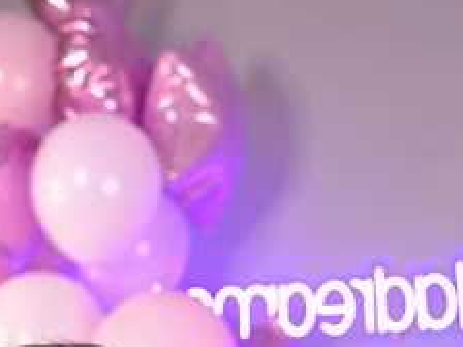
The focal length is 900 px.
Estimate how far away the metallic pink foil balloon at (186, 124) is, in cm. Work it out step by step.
Endpoints: (179, 47), (208, 225)
Real size: about 30.1 cm
Apparent size = sqrt((208 - 179)^2 + (225 - 47)^2) = 180 px
Distance = focal length * real size / apparent size = 900 * 30.1 / 180 = 150.5 cm
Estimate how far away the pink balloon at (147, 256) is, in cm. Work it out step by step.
Endpoints: (101, 301), (189, 224)
Real size: about 19.7 cm
Apparent size = sqrt((189 - 101)^2 + (301 - 224)^2) = 117 px
Distance = focal length * real size / apparent size = 900 * 19.7 / 117 = 151.5 cm
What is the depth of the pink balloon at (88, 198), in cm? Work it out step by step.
Endpoints: (96, 113), (96, 263)
Real size: about 23.6 cm
Apparent size = 263 - 113 = 150 px
Distance = focal length * real size / apparent size = 900 * 23.6 / 150 = 141.6 cm
